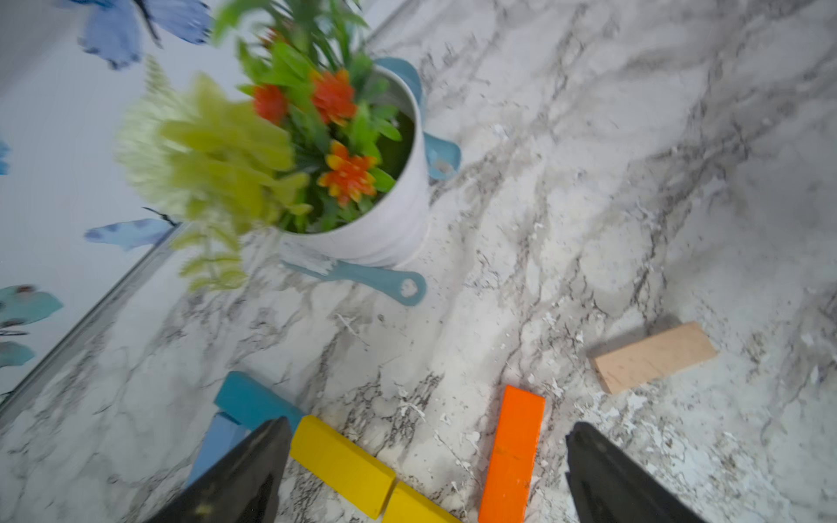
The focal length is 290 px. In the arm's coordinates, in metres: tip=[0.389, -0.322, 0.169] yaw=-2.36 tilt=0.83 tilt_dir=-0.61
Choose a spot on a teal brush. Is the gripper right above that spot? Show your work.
Teal brush: pixel (363, 276)
Going straight down, the gripper lands at: (461, 400)
Error right in the image ≈ -0.089 m
Error up in the image ≈ 0.104 m
Image right, in the arm's axes = (cos(yaw), sin(yaw)) = (cos(-2.36), sin(-2.36)) = (-0.710, -0.704)
Image up, in the arm's axes = (-sin(yaw), cos(yaw)) = (0.704, -0.710)
Move = error right · image right + error up · image up = -0.089 · (-0.710, -0.704) + 0.104 · (0.704, -0.710) = (0.136, -0.011) m
Target = tip + move = (0.389, -0.322) + (0.136, -0.011) = (0.525, -0.333) m
Distance to move = √(0.136² + (-0.011)²) = 0.136 m
Lined up (within 0.02 m)? 0.136 ≥ 0.02, so no
